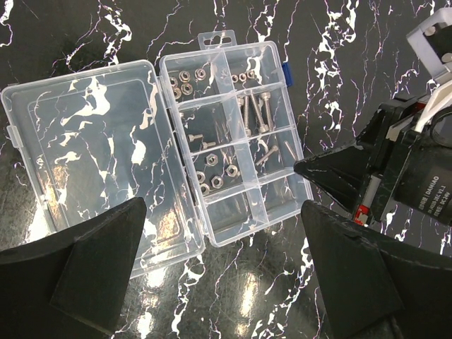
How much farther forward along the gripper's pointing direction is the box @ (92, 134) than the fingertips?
123 mm
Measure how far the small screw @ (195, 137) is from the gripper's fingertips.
174 mm
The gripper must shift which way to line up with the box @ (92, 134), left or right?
left
